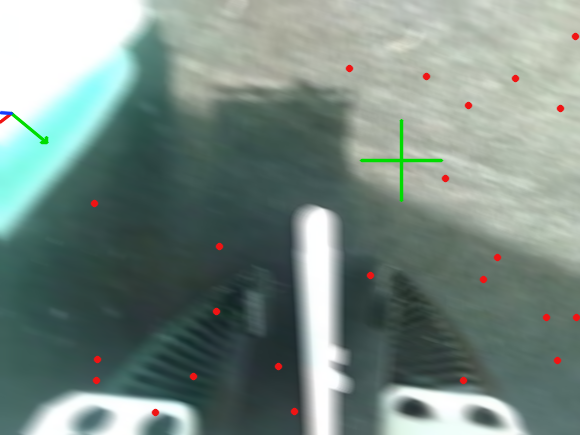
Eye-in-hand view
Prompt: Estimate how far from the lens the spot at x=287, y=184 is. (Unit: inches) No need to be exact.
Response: about 5 inches

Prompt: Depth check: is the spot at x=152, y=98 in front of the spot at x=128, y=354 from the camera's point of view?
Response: yes

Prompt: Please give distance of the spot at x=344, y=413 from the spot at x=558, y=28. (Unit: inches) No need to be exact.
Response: about 7 inches

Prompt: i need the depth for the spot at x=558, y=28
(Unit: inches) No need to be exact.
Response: about 4 inches

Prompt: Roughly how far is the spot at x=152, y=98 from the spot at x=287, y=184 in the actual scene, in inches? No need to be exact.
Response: about 2 inches

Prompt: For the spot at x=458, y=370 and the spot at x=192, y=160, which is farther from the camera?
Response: the spot at x=192, y=160

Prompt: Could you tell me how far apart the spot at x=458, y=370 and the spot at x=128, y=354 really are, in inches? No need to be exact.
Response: about 6 inches

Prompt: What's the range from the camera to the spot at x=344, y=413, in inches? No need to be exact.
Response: about 8 inches

